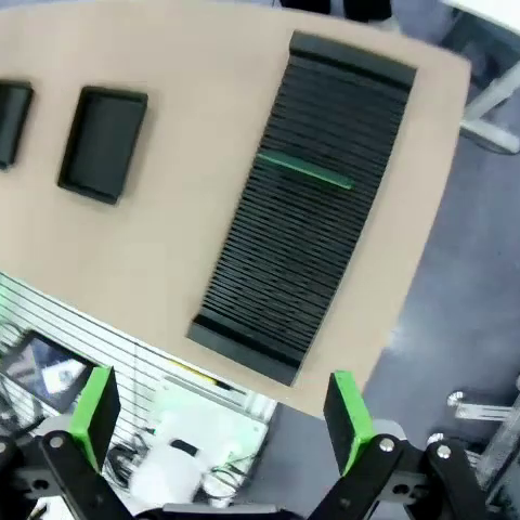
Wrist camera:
Input: In this picture, how far from the camera is the black tray located at (106,121)? Measure in centimeters. A rough figure will do.
Output: 63 centimeters.
Input: Looking at this photo, what's the depth of the long black ribbed rack located at (338,111)? Measure in centimeters. A rough figure will do.
Output: 49 centimeters.
Input: I'd like to know the width of the long black ribbed rack located at (338,111). Measure in centimeters. A rough figure will do.
Output: 17 centimeters.
Input: Any idea how far the black tray located at (106,121) is from the long black ribbed rack located at (338,111)? Measure in centimeters. A rough figure will do.
Output: 39 centimeters.
